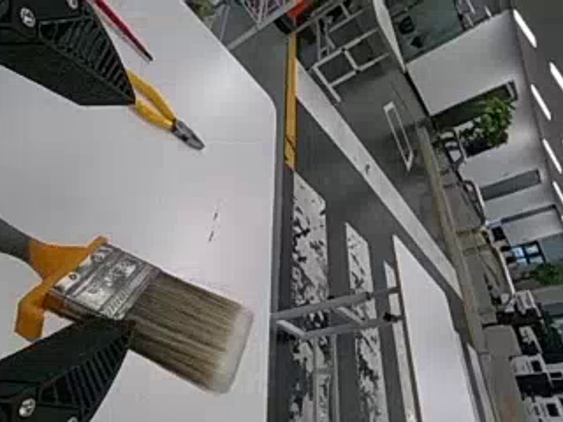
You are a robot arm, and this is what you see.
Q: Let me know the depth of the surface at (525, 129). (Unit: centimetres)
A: ~867.8 centimetres
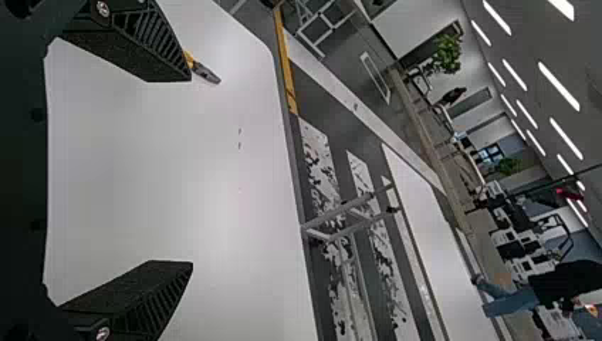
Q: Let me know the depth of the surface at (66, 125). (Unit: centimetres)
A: ~34.6 centimetres
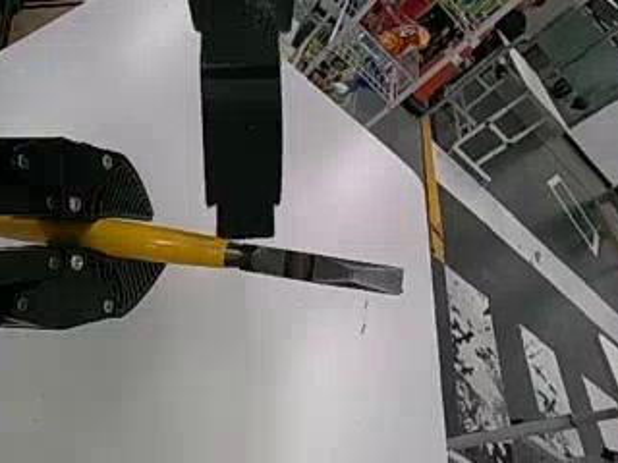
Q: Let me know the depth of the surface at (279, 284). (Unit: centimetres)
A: ~44.5 centimetres
